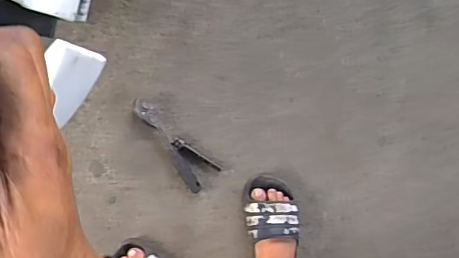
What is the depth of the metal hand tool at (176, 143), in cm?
105.5
